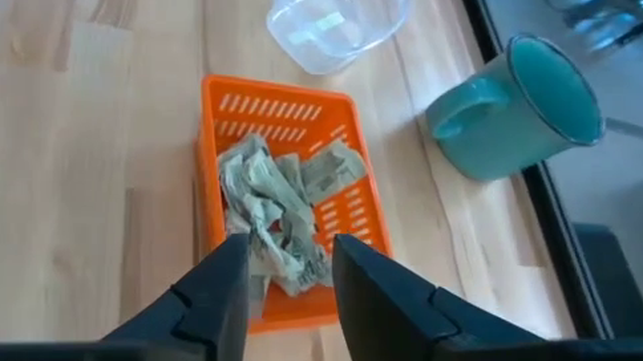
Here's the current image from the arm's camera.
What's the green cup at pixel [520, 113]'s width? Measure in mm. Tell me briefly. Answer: The width across the green cup at pixel [520, 113] works out to 91 millimetres.
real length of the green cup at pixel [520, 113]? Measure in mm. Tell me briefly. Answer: Taking its longest dimension, the green cup at pixel [520, 113] measures about 137 millimetres.
